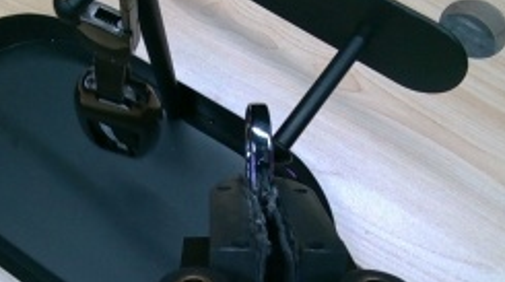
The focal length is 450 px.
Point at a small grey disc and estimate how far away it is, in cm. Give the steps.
Position in the image: (475, 25)
Endpoints: (456, 2), (498, 50)
Span in pixels = √((498 − 456)² + (50 − 2)²) = 64 px
Actual span ≈ 4.7 cm
Distance from the camera = focal length × actual span / span in pixels = 450 × 4.7 / 64 = 33.0 cm
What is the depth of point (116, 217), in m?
0.29
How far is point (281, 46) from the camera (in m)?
0.32
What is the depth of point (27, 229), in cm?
29.3
